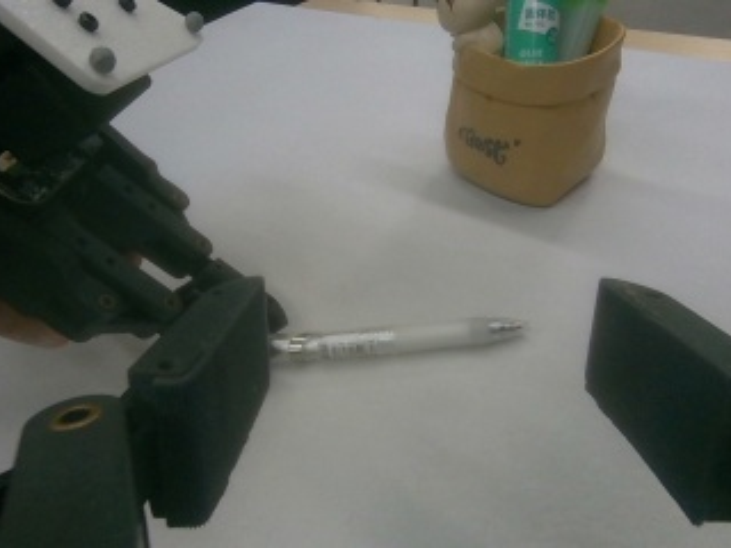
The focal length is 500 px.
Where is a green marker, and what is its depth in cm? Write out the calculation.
Location: (533, 23)
Edge pixels: (505, 31), (558, 31)
Size in the image = 558 - 505 = 53 px
True size ≈ 2.4 cm
Depth = focal length * true size / size in the image = 500 * 2.4 / 53 = 22.6 cm
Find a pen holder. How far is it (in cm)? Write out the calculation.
Location: (526, 108)
Edge pixels: (452, 93), (603, 117)
Size in the image = sqrt((603 - 452)^2 + (117 - 93)^2) = 153 px
True size ≈ 7.4 cm
Depth = focal length * true size / size in the image = 500 * 7.4 / 153 = 24.2 cm
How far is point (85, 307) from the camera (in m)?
0.149
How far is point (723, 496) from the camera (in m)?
0.070
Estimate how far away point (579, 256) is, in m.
0.235
